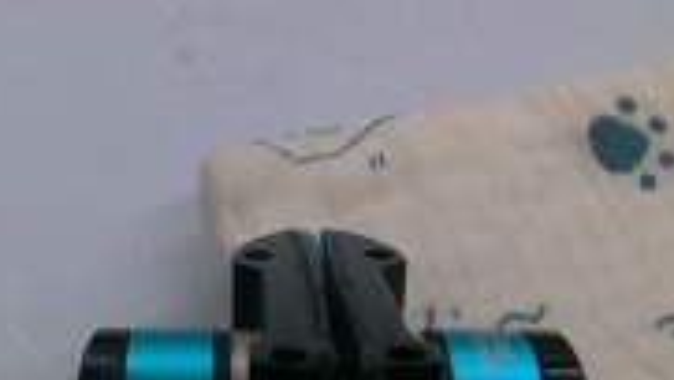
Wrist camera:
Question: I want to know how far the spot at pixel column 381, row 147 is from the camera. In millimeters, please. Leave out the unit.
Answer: 133

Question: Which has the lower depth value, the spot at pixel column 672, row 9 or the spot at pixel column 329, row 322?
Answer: spot at pixel column 329, row 322

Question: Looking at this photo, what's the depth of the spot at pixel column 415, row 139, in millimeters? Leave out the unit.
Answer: 136

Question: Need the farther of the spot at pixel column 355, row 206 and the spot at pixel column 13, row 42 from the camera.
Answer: spot at pixel column 13, row 42

